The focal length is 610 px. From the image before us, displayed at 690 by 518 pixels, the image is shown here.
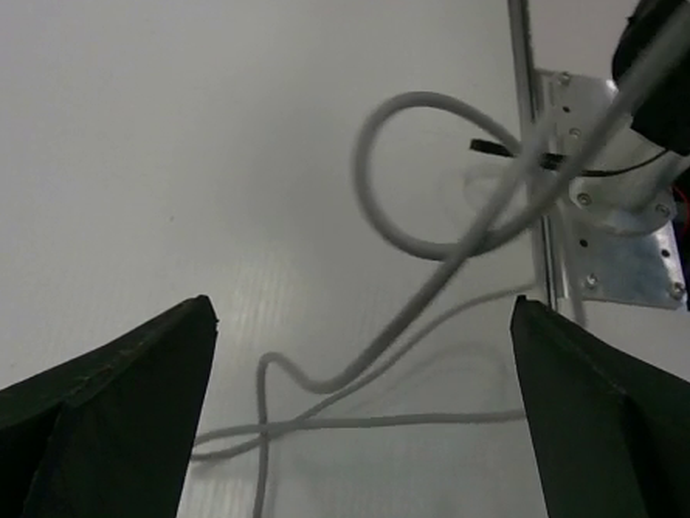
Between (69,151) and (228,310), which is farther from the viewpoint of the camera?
(69,151)

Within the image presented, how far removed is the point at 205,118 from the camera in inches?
16.88

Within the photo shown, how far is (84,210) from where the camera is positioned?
386 mm

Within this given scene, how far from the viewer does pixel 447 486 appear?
0.330 meters

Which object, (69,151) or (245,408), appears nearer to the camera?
(245,408)

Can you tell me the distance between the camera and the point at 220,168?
1.349 feet

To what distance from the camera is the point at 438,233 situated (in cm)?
40.5

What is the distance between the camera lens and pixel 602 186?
15.85 inches

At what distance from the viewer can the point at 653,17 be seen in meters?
0.308

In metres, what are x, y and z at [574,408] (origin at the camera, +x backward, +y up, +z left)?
(-0.101, -0.025, -0.039)

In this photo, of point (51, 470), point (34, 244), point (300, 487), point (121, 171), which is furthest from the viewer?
point (121, 171)

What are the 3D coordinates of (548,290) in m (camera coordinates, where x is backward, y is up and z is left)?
(-0.392, -0.021, -0.134)

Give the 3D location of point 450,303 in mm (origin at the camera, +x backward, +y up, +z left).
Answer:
(-382, -28, -67)

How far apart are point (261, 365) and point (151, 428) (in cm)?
23.8

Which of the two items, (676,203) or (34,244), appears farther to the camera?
(676,203)

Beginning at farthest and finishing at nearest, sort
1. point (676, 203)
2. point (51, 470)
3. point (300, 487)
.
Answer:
point (676, 203), point (300, 487), point (51, 470)

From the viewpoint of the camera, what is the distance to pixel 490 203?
42.5 cm

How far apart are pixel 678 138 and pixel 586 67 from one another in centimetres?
17.0

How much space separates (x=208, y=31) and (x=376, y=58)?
0.428ft

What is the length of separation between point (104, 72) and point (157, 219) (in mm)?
131

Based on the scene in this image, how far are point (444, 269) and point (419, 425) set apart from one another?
0.323 feet

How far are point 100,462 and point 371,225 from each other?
0.315m

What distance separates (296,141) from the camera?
1.404ft
